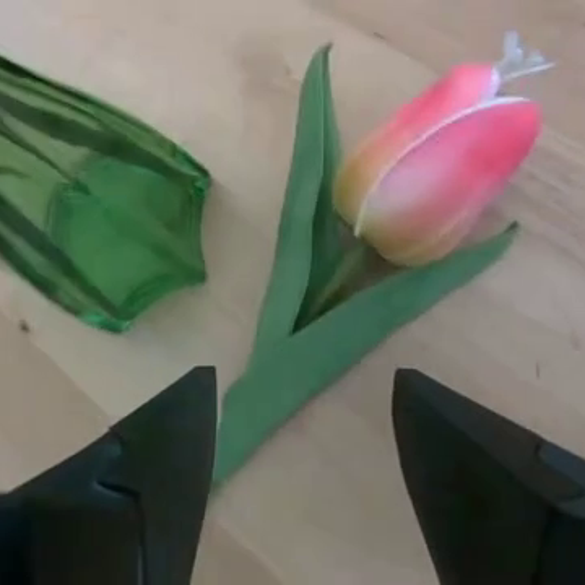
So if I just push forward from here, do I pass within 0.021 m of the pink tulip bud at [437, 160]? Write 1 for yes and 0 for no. 0
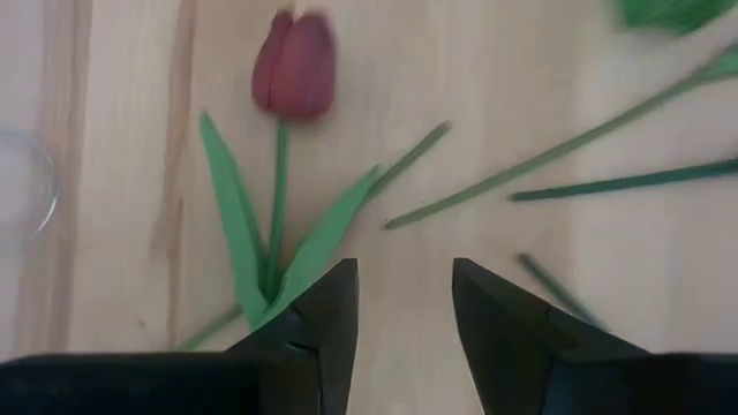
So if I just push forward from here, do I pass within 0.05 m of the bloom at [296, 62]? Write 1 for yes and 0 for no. 0
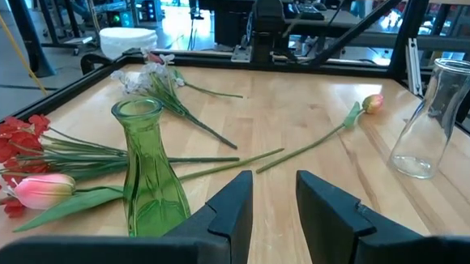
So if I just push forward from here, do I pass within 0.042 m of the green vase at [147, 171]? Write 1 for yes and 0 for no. 0
